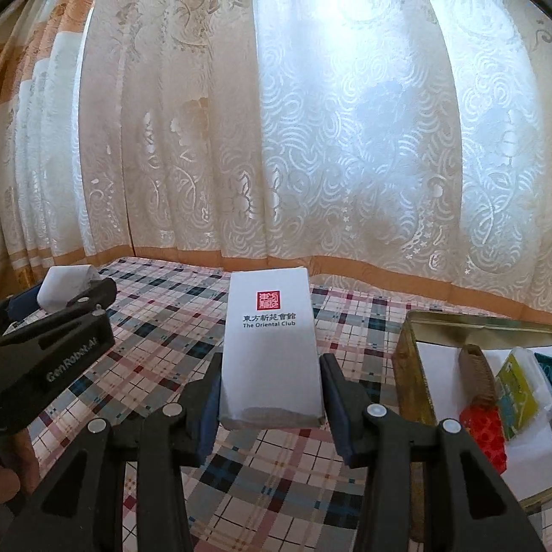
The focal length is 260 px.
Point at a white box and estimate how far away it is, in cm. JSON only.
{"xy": [270, 357], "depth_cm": 10.5}
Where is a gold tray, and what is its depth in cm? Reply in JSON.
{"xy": [440, 328], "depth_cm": 22.7}
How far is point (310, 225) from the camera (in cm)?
36.9
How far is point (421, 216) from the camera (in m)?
0.289
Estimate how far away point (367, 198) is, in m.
0.327
